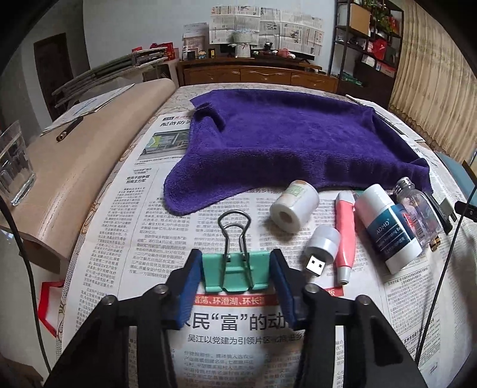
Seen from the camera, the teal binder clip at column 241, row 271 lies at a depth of 11 cm.
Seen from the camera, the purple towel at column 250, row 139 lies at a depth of 22 cm.
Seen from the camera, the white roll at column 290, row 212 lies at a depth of 12 cm.
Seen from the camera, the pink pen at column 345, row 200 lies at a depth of 15 cm.
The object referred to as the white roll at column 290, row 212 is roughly 4 cm long.
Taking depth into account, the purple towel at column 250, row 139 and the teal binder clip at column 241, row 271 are 17 cm apart.
